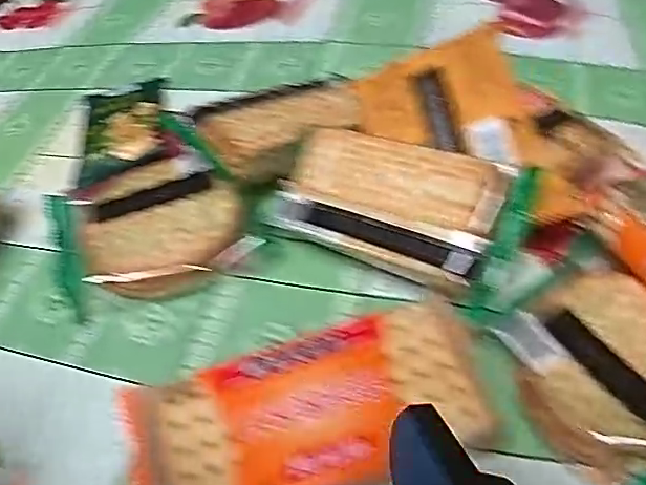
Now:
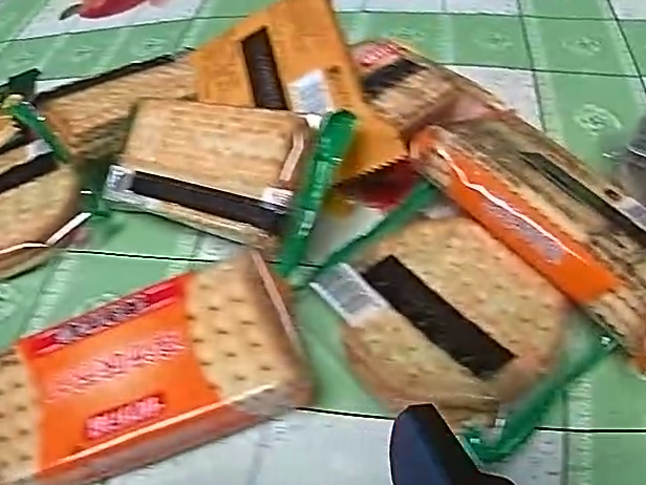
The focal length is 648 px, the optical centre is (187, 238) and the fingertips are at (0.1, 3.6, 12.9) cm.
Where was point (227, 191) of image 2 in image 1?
[414, 230]
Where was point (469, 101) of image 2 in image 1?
[613, 156]
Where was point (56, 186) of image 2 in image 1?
[215, 207]
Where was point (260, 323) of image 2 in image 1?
[458, 368]
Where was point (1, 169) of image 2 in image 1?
[149, 182]
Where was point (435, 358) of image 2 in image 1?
[612, 407]
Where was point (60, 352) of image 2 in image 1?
[252, 386]
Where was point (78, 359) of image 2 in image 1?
[272, 395]
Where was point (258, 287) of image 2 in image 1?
[451, 331]
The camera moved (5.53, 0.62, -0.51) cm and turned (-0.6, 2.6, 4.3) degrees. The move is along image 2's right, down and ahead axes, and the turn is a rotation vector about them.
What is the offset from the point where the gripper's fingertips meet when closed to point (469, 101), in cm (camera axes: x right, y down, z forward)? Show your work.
In image 1: (613, 156)
Lens distortion: too large to triangulate
Depth by eye ≈ 24.5 cm
Right of the camera ≈ 11.6 cm
Down from the camera ≈ -5.7 cm
From the fingertips = (right, down, depth) − fingertips = (11.6, -5.7, 24.5) − (0.1, 3.6, 12.9) = (11.5, -9.3, 11.6) cm
Would closing now pinch that exact spot? no
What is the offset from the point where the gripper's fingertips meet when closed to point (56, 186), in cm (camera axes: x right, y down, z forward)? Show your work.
In image 1: (215, 207)
Lens distortion: small
Corrected for the turn = (215, 207) rotated by (0.6, -2.6, -4.3) degrees = (183, 199)
Parallax in x = 183 − 56 = 127 px
Pixels from centre = 183 − 187 = -4 px
Depth = (focal length × move right − pixels from centre × move ahead) ÷ parallax = (648 × 5.53 − (-4) × (-0.51)) ÷ 127 = (3583.44 − 2.04) ÷ 127 = 3581.4 ÷ 127 = 28.2 cm
Right of the camera = (x − centre x) × depth ÷ focal length = (56 − 187) × 28.2 ÷ 648 = -5.7 cm
Down from the camera = (y − centre y) × depth ÷ focal length = (186 − 238) × 28.2 ÷ 648 = -2.3 cm
From the fingertips = (right, down, depth) − fingertips = (-5.7, -2.3, 28.2) − (0.1, 3.6, 12.9) = (-5.8, -5.9, 15.3) cm
Would closing now pinch that exact spot? no
